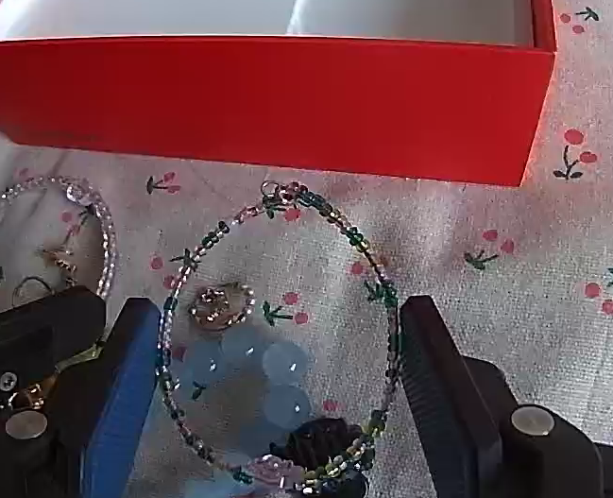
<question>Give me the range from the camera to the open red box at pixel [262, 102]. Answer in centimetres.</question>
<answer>Roughly 14.3 centimetres from the viewpoint.</answer>
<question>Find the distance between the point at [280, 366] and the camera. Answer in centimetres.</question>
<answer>15.1 centimetres.</answer>
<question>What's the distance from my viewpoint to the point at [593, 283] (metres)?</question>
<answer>Depth: 0.138 metres.</answer>
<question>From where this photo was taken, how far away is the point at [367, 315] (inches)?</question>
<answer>Maybe 6.0 inches.</answer>
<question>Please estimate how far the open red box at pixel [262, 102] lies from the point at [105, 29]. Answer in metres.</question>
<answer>They're about 0.064 metres apart.</answer>
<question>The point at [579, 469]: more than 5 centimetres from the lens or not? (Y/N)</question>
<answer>Y.</answer>
